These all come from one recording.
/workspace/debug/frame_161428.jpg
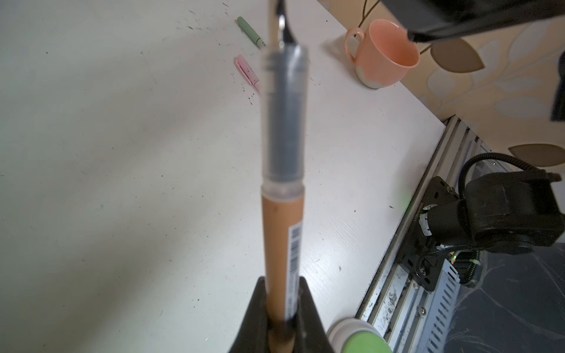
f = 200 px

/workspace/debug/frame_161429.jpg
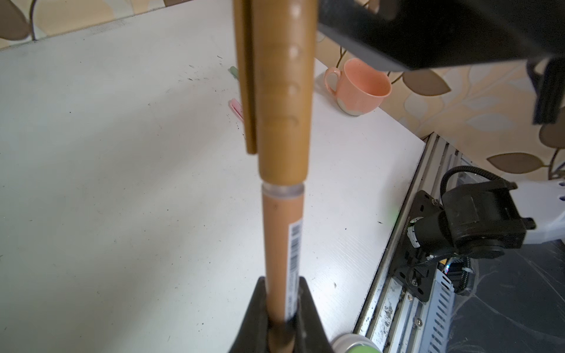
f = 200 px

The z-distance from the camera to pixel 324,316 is 27.7 centimeters.
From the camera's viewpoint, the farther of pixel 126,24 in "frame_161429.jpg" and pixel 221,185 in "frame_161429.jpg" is pixel 126,24 in "frame_161429.jpg".
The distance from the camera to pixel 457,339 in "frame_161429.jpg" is 30.5 centimeters.
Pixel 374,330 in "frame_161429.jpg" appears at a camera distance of 28.2 centimeters.
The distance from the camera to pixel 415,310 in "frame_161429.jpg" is 30.9 centimeters.
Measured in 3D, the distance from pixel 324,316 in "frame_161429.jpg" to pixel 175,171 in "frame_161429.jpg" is 30.2 centimeters.
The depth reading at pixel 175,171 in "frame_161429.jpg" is 31.4 centimeters.
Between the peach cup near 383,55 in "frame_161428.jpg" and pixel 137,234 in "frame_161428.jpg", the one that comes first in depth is pixel 137,234 in "frame_161428.jpg".
